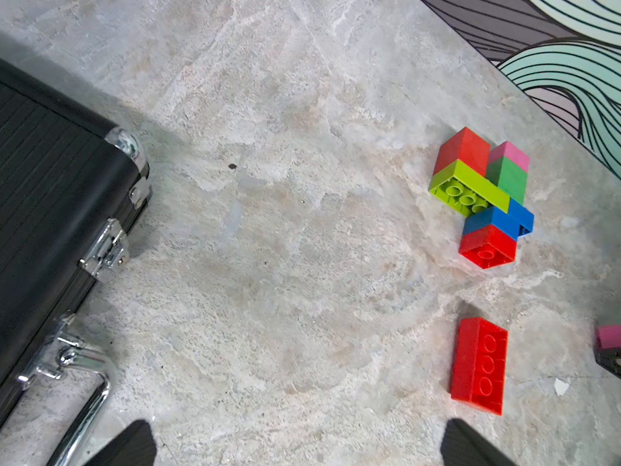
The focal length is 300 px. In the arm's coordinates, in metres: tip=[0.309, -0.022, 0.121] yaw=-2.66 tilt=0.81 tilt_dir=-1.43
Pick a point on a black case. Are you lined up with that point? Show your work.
Black case: at (1, 180)
Where the gripper would land if lowered straight down: (240, 388)
Error right in the picture ≈ -0.115 m
Error up in the picture ≈ 0.087 m
Picture right, in the arm's axes = (cos(yaw), sin(yaw)) = (cos(-2.66), sin(-2.66)) = (-0.886, -0.463)
Picture up, in the arm's axes = (-sin(yaw), cos(yaw)) = (0.463, -0.886)
Move = error right × picture right + error up × picture up = -0.115 × (-0.886, -0.463) + 0.087 × (0.463, -0.886) = (0.142, -0.024) m
Target = tip + move = (0.309, -0.022) + (0.142, -0.024) = (0.451, -0.046) m
Length of the move = √(0.142² + (-0.024)²) = 0.144 m
Lined up (within 0.02 m)? 0.144 ≥ 0.02, so no
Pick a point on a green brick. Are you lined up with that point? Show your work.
Green brick: at (506, 175)
Where the gripper would land if lowered straight down: (240, 388)
Error right in the picture ≈ 0.244 m
Error up in the picture ≈ 0.174 m
Picture right, in the arm's axes = (cos(yaw), sin(yaw)) = (cos(-2.66), sin(-2.66)) = (-0.886, -0.463)
Picture up, in the arm's axes = (-sin(yaw), cos(yaw)) = (0.463, -0.886)
Move = error right × picture right + error up × picture up = 0.244 × (-0.886, -0.463) + 0.174 × (0.463, -0.886) = (-0.136, -0.267) m
Target = tip + move = (0.309, -0.022) + (-0.136, -0.267) = (0.173, -0.289) m
Length of the move = √((-0.136)² + (-0.267)²) = 0.300 m
Lined up (within 0.02 m)? 0.300 ≥ 0.02, so no
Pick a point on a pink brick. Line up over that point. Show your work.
Pink brick: at (615, 335)
Where the gripper would land if lowered straight down: (240, 388)
Error right in the picture ≈ 0.393 m
Error up in the picture ≈ 0.035 m
Picture right, in the arm's axes = (cos(yaw), sin(yaw)) = (cos(-2.66), sin(-2.66)) = (-0.886, -0.463)
Picture up, in the arm's axes = (-sin(yaw), cos(yaw)) = (0.463, -0.886)
Move = error right × picture right + error up × picture up = 0.393 × (-0.886, -0.463) + 0.035 × (0.463, -0.886) = (-0.332, -0.213) m
Target = tip + move = (0.309, -0.022) + (-0.332, -0.213) = (-0.023, -0.235) m
Length of the move = √((-0.332)² + (-0.213)²) = 0.394 m
Lined up before moving (within 0.02 m)? 0.394 ≥ 0.02, so no
